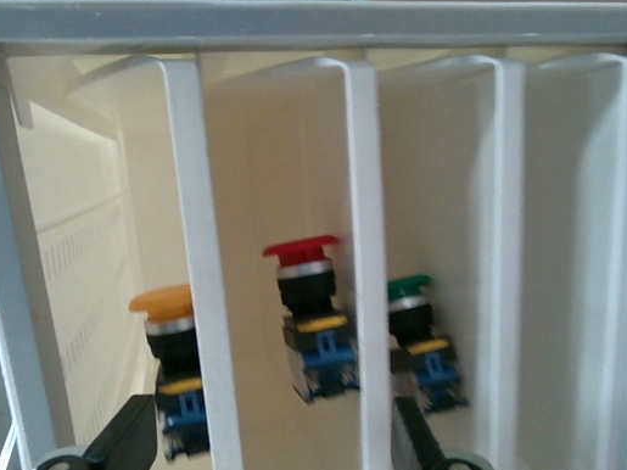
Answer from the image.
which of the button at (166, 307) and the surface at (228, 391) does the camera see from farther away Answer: The farther one is the button at (166, 307).
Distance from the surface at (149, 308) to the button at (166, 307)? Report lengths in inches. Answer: roughly 0.4 in
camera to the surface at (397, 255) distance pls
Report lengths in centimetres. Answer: The surface at (397, 255) sits about 31.1 cm away.
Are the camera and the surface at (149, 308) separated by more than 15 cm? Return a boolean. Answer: true
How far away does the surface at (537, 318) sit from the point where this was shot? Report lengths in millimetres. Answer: I'd estimate 282 mm.
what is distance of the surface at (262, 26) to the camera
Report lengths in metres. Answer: Around 0.161 m.
